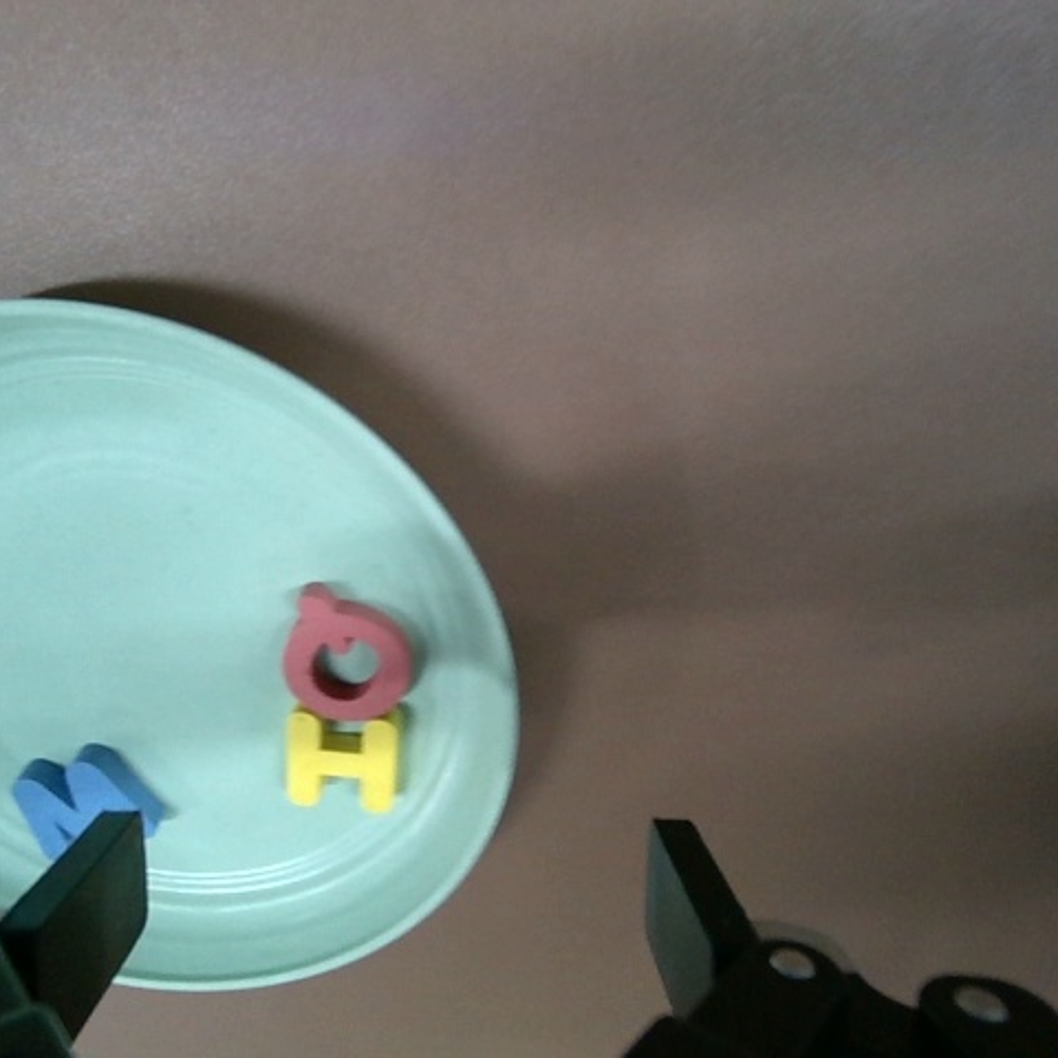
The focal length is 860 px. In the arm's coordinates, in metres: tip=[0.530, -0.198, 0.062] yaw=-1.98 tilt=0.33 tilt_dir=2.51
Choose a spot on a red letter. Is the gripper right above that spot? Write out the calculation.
Red letter: at (340, 651)
Going straight down, the gripper lands at: (428, 682)
Error right in the picture ≈ -0.022 m
Error up in the picture ≈ 0.011 m
Picture right, in the arm's axes = (cos(yaw), sin(yaw)) = (cos(-1.98), sin(-1.98)) = (-0.398, -0.917)
Picture up, in the arm's axes = (-sin(yaw), cos(yaw)) = (0.917, -0.398)
Move = error right × picture right + error up × picture up = -0.022 × (-0.398, -0.917) + 0.011 × (0.917, -0.398) = (0.019, 0.016) m
Target = tip + move = (0.530, -0.198) + (0.019, 0.016) = (0.549, -0.182) m
Length of the move = √(0.019² + 0.016²) = 0.025 m
Lined up (within 0.02 m)? 0.025 ≥ 0.02, so no
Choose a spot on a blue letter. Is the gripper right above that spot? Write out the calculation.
Blue letter: at (82, 796)
Going straight down, the gripper lands at: (428, 682)
Error right in the picture ≈ -0.101 m
Error up in the picture ≈ -0.039 m
Picture right, in the arm's axes = (cos(yaw), sin(yaw)) = (cos(-1.98), sin(-1.98)) = (-0.398, -0.917)
Picture up, in the arm's axes = (-sin(yaw), cos(yaw)) = (0.917, -0.398)
Move = error right × picture right + error up × picture up = -0.101 × (-0.398, -0.917) + (-0.039) × (0.917, -0.398) = (0.004, 0.108) m
Target = tip + move = (0.530, -0.198) + (0.004, 0.108) = (0.534, -0.090) m
Length of the move = √(0.004² + 0.108²) = 0.108 m
Lined up (within 0.02 m)? 0.108 ≥ 0.02, so no
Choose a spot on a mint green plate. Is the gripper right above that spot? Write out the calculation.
Mint green plate: at (71, 552)
Going straight down, the gripper lands at: (428, 682)
Error right in the picture ≈ -0.092 m
Error up in the picture ≈ 0.034 m
Picture right, in the arm's axes = (cos(yaw), sin(yaw)) = (cos(-1.98), sin(-1.98)) = (-0.398, -0.917)
Picture up, in the arm's axes = (-sin(yaw), cos(yaw)) = (0.917, -0.398)
Move = error right × picture right + error up × picture up = -0.092 × (-0.398, -0.917) + 0.034 × (0.917, -0.398) = (0.068, 0.071) m
Target = tip + move = (0.530, -0.198) + (0.068, 0.071) = (0.598, -0.127) m
Length of the move = √(0.068² + 0.071²) = 0.098 m
Lined up (within 0.02 m)? 0.098 ≥ 0.02, so no
